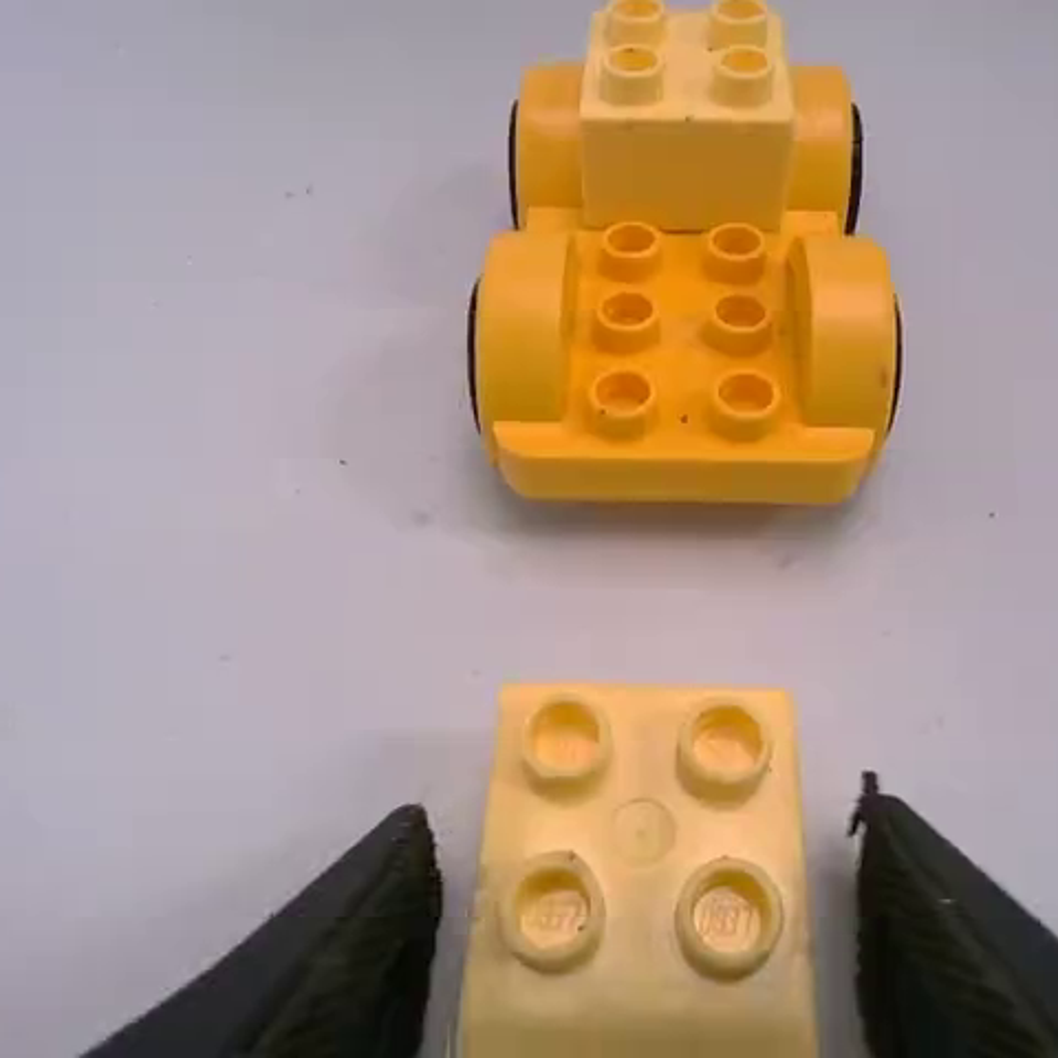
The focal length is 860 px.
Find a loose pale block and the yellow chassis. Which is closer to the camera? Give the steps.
Loose pale block: pixel (642, 880), depth ≈ 8.2 cm
Yellow chassis: pixel (684, 351), depth ≈ 12.0 cm
Compare the depths: 8.2 < 12.0
Closer to the camera: loose pale block
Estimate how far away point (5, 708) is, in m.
0.113
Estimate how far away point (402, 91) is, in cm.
20.0
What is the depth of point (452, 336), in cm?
15.4
